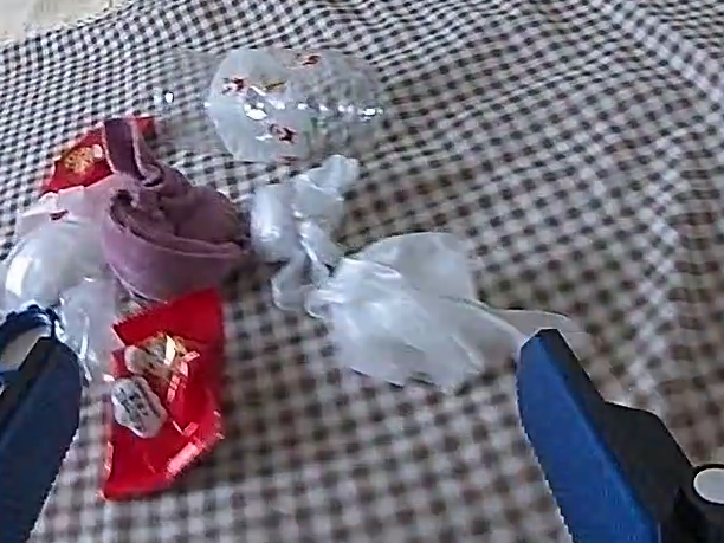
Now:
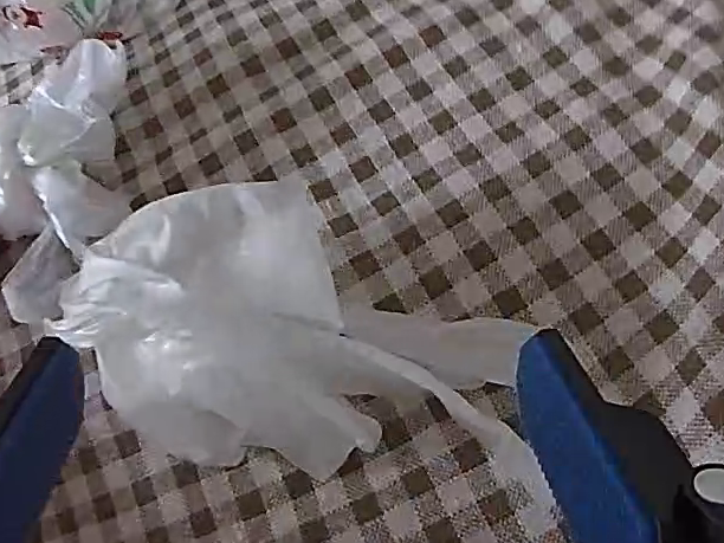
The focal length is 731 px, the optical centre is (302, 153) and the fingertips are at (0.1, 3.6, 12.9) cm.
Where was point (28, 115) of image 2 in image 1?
[296, 190]
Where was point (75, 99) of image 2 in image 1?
[329, 186]
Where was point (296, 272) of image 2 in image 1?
[461, 279]
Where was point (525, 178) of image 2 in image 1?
[570, 261]
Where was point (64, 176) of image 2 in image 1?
[320, 227]
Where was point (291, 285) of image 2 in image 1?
[459, 285]
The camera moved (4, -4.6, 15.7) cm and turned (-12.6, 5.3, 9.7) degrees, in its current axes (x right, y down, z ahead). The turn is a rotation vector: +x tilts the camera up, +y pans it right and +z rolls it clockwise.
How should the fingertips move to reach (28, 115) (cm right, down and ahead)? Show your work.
In image 1: (296, 190)
Lens distortion: too large to triangulate
Depth by eye ≈ 20.2 cm
Right of the camera ≈ -8.0 cm
Down from the camera ≈ -1.1 cm
From the fingertips = (right, down, depth) - fingertips = (-8.0, -1.1, 20.2) - (0.1, 3.6, 12.9) = (-8.1, -4.7, 7.3) cm
If I closed now, would that point be between the fingertips? no
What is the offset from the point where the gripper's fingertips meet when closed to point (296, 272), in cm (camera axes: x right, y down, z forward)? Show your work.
In image 1: (461, 279)
Lens distortion: small
With the camera's turn undone = (461, 279) rotated by (12.6, -5.3, -9.7) degrees = (395, 95)
Disparity in y = 95 - 272 = -177 px
Pixels from centre = 95 - 153 = -58 px
Depth = (focal length * move down - pixels from centre * move ahead) / disparity = (731 * (-4.6) - (-58) * 15.7) / (-177) = (-3362.6 - (-910.6)) / (-177) = -2452 / (-177) = 13.9 cm
Right of the camera = (x - centre x) * depth / focal length = (296 - 302) * 13.9 / 731 = -0.1 cm
Down from the camera = (y - centre y) * depth / focal length = (272 - 153) * 13.9 / 731 = 2.3 cm
From the fingertips = (right, down, depth) - fingertips = (-0.1, 2.3, 13.9) - (0.1, 3.6, 12.9) = (-0.2, -1.3, 1.0) cm
If I closed now, would that point be between the fingertips? maybe
